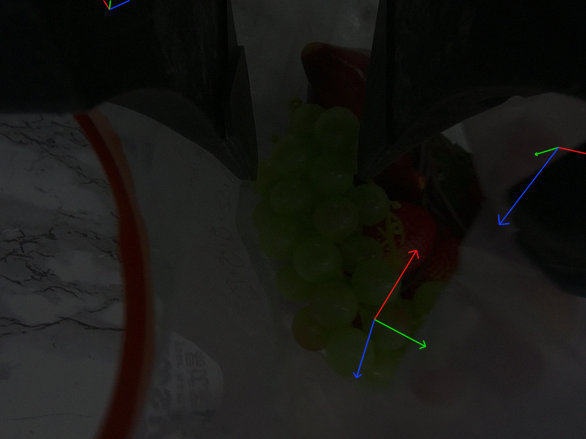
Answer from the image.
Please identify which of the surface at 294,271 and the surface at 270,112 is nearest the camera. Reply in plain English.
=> Pretty sure it's the surface at 294,271.
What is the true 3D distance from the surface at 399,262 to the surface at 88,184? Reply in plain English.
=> roughly 15.4 cm
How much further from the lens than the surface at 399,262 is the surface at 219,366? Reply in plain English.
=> 3.4 cm, approximately.
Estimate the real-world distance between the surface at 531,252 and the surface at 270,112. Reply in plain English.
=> Roughly 17.3 cm.
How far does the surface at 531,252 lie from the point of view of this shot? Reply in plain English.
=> The depth is 5.4 cm.
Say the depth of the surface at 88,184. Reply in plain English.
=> 17.4 cm.
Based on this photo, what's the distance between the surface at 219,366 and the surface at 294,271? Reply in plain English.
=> 8.0 cm or so.
